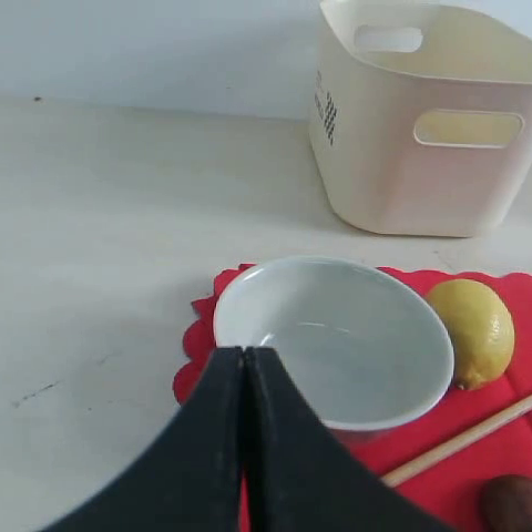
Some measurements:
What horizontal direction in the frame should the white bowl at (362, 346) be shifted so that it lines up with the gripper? Left
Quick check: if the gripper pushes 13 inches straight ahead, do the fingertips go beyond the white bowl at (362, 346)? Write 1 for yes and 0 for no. 1
